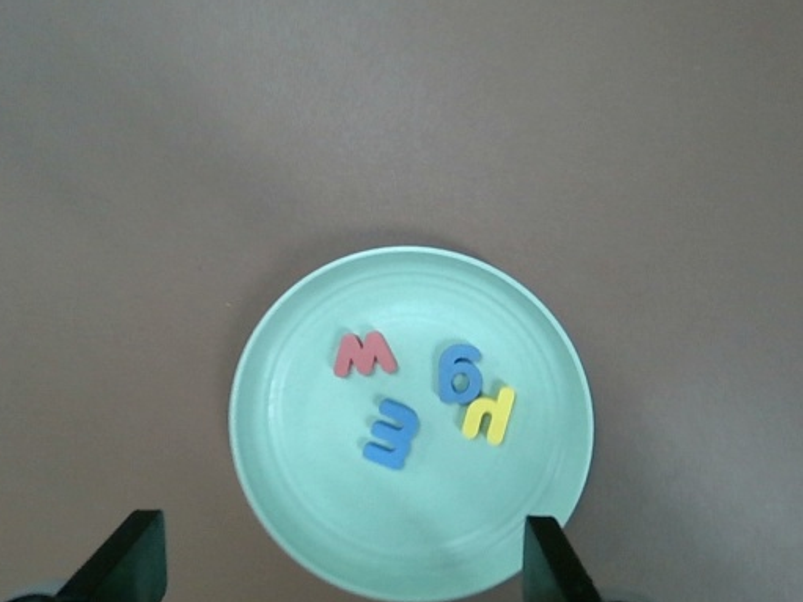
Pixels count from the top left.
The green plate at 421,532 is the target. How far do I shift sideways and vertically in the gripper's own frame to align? right 3.2 centimeters; down 8.2 centimeters
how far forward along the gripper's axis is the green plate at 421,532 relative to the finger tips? 18.6 centimeters
